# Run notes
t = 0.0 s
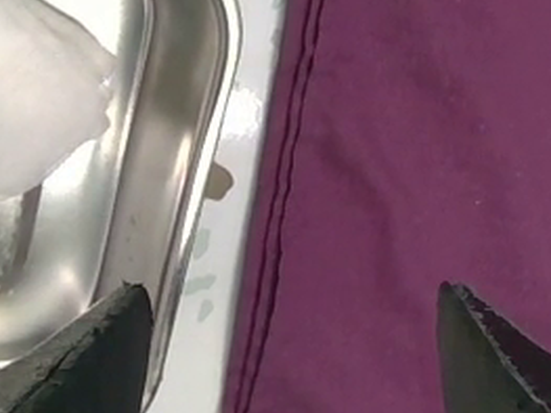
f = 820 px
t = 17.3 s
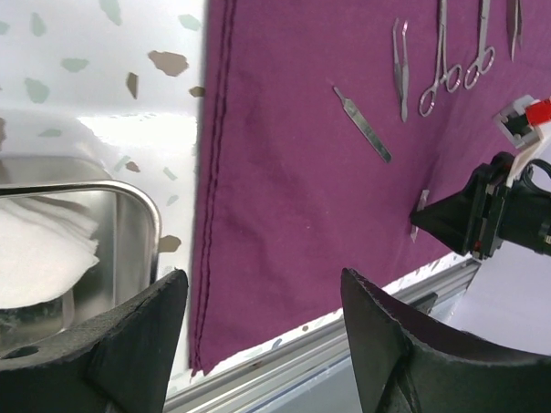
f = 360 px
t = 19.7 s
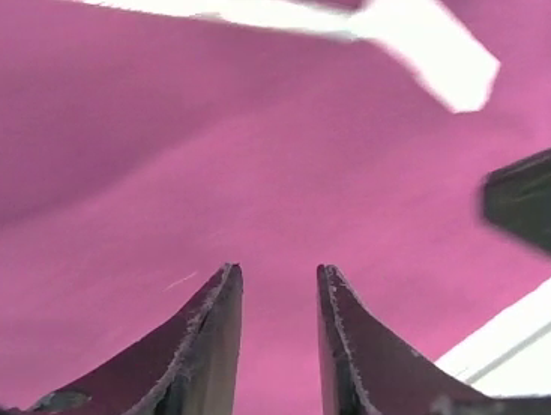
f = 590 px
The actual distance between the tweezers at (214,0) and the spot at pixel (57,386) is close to 0.14 metres.
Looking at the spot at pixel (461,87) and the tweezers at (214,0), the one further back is the spot at pixel (461,87).
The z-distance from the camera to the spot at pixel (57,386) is 0.21 metres.
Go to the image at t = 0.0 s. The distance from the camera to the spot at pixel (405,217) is 0.33 metres.
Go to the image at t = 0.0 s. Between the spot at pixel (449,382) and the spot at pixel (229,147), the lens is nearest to the spot at pixel (449,382).
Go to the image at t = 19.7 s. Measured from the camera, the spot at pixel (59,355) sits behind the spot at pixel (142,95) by 0.03 metres.
